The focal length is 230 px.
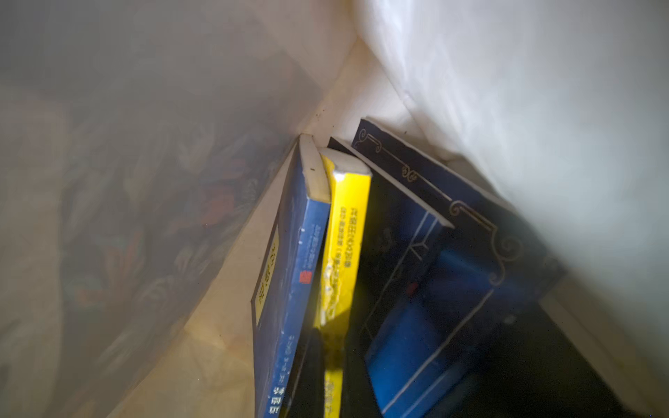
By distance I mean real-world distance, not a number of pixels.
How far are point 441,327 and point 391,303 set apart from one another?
0.02 m

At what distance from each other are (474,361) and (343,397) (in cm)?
5.2

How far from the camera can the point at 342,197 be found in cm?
7.8

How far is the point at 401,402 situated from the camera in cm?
10.7

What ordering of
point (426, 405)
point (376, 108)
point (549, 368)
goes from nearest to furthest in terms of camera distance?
1. point (549, 368)
2. point (426, 405)
3. point (376, 108)

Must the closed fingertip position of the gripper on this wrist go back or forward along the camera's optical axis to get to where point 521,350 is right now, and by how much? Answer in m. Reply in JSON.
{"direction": "back", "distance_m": 0.018}

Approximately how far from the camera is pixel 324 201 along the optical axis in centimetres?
8.1

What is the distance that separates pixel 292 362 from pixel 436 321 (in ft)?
0.21

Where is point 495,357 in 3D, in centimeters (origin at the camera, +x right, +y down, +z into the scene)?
(5.7, 5.0, 8.2)

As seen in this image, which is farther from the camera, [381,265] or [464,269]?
[381,265]

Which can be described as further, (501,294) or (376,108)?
(376,108)

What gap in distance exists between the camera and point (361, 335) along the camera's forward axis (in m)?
0.12

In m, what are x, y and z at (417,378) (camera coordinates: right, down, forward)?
(0.037, 0.069, 0.101)

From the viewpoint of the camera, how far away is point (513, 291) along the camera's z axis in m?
0.08

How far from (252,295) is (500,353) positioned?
0.22m

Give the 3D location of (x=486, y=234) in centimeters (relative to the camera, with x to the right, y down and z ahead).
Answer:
(5.5, 1.0, 8.4)

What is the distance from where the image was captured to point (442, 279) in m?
0.10

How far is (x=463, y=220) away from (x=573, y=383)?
52 mm

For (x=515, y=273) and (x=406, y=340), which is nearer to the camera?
(x=515, y=273)

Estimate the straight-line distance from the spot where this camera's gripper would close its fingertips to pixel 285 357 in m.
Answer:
0.03

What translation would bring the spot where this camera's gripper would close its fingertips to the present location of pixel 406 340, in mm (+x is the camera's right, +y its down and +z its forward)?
(33, 6, 12)

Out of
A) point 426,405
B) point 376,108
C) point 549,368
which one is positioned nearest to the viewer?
point 549,368

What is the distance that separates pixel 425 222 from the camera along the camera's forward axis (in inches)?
3.82

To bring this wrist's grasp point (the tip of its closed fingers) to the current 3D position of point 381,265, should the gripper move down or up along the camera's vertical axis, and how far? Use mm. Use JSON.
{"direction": "up", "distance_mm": 23}

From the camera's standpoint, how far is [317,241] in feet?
0.28

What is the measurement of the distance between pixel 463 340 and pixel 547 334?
0.03 m

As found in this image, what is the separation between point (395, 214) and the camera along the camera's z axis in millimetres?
110
